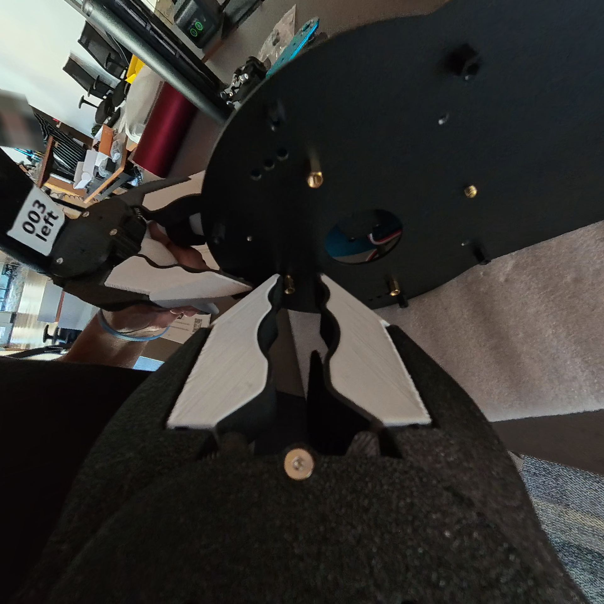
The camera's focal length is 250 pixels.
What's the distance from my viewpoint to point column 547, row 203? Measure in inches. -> 4.7 inches
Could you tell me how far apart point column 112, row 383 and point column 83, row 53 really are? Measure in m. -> 6.400 meters
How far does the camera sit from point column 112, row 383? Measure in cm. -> 22.0 centimeters
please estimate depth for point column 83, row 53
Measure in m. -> 3.998 meters
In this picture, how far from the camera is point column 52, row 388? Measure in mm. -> 196 millimeters
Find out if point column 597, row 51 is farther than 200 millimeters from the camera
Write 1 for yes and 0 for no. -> 0
